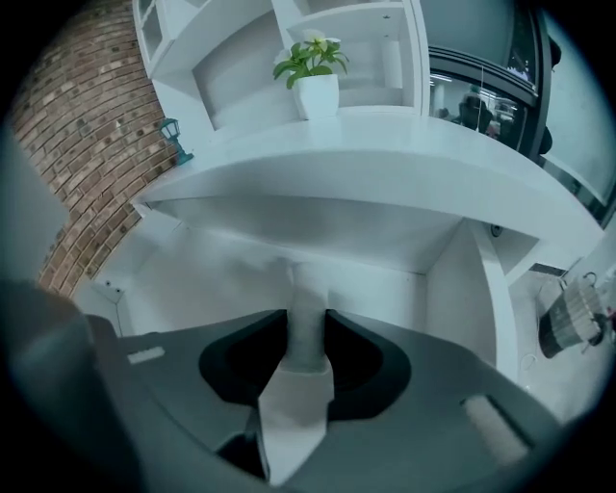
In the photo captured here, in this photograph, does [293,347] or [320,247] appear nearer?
[293,347]

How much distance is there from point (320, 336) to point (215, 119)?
44.55 inches

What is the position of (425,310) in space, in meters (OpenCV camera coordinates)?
(0.107, 0.062, 0.104)

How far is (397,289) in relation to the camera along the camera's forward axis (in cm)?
12.7

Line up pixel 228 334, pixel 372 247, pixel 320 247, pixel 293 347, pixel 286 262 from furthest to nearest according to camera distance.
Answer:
pixel 286 262 > pixel 320 247 > pixel 372 247 > pixel 293 347 > pixel 228 334

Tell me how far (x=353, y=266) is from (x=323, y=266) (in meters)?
0.033

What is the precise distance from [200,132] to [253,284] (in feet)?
3.148

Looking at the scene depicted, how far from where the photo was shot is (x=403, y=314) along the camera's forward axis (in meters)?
0.111

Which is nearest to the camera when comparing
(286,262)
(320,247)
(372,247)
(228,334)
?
(228,334)

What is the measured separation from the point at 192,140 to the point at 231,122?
0.788 ft

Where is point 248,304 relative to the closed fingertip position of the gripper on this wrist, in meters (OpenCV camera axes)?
(-0.059, 0.017, 0.043)

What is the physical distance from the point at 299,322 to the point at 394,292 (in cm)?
9.5

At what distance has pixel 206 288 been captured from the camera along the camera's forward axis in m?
0.175

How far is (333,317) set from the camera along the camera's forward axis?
85 mm

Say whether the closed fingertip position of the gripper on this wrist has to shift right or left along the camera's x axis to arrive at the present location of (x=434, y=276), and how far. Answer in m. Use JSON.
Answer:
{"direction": "right", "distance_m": 0.115}

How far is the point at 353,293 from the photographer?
0.447ft

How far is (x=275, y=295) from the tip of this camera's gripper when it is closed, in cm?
5.3

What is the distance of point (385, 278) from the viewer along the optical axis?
0.450ft

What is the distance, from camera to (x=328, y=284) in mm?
147

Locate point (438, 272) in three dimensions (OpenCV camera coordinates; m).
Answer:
(0.107, 0.025, 0.094)

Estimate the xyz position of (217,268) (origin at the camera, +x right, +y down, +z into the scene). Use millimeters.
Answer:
(-137, 38, 196)

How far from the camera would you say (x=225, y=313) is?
0.479 ft

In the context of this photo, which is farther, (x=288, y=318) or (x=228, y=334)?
(x=288, y=318)

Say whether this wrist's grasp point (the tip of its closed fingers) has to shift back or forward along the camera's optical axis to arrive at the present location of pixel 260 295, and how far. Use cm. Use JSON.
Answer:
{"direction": "forward", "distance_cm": 4.8}

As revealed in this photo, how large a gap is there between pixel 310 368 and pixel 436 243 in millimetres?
124

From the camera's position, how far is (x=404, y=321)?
0.107 m

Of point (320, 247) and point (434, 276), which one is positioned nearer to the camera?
point (434, 276)
